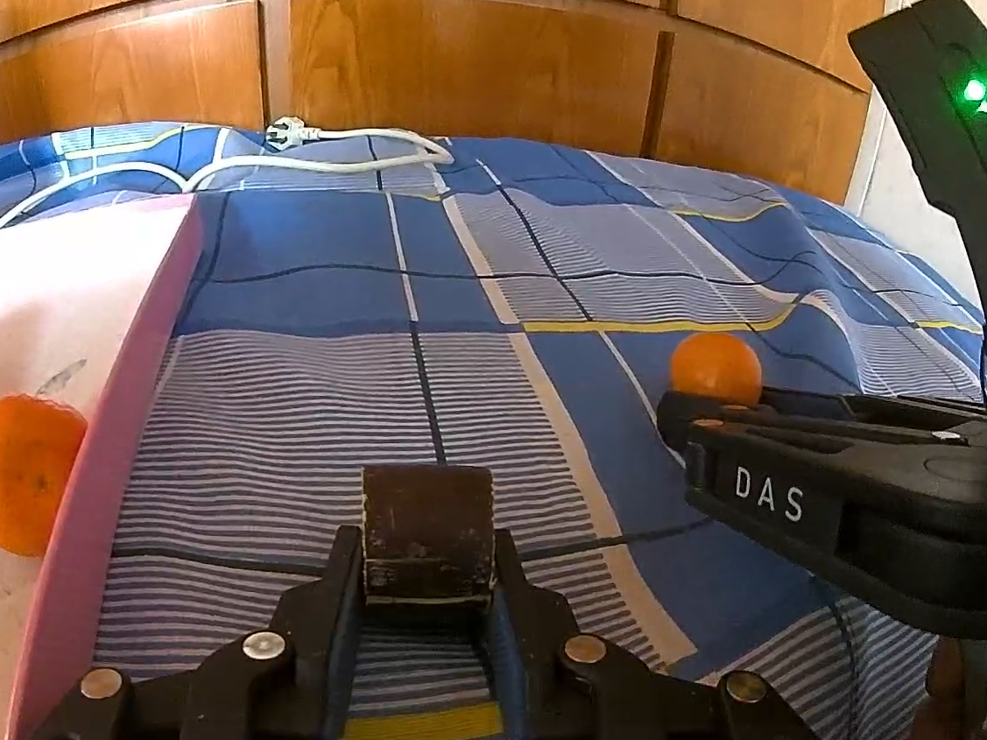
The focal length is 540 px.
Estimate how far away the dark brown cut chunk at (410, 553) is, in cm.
10.3
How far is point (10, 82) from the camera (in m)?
0.330
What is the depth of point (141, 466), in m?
0.142
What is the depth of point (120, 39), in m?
0.343
